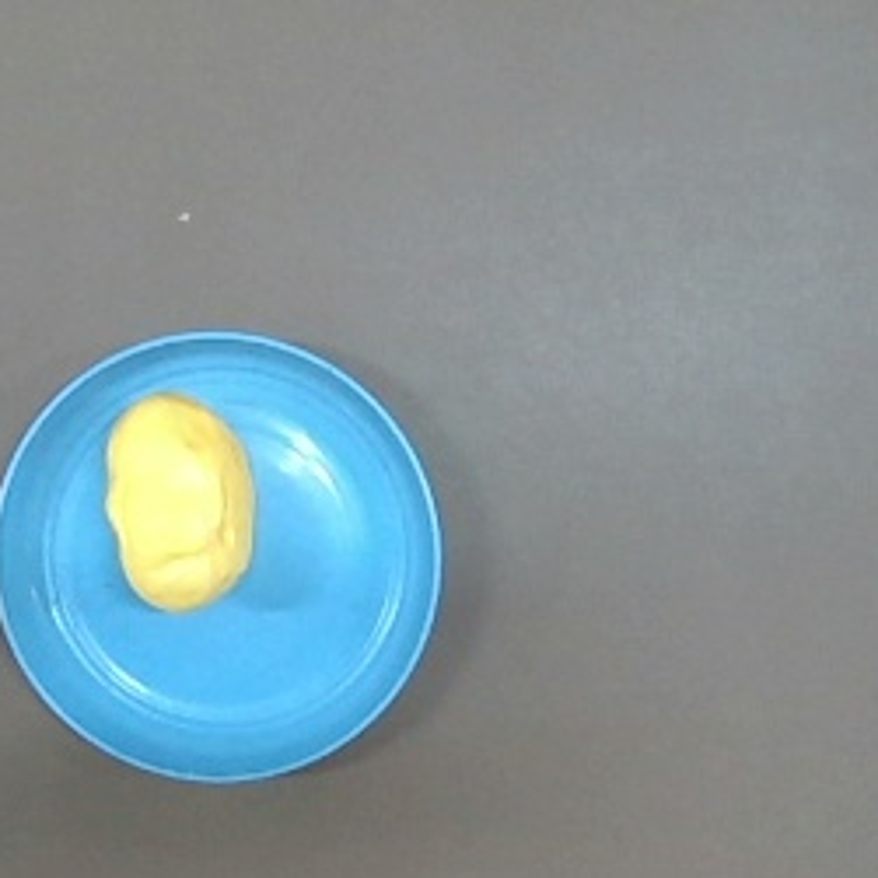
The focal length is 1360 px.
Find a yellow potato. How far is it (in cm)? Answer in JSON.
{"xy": [183, 494], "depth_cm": 55.9}
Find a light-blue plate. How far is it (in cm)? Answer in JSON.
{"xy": [246, 687], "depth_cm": 61.3}
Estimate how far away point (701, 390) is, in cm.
61.0
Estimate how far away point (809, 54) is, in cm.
59.8
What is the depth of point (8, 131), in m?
0.606
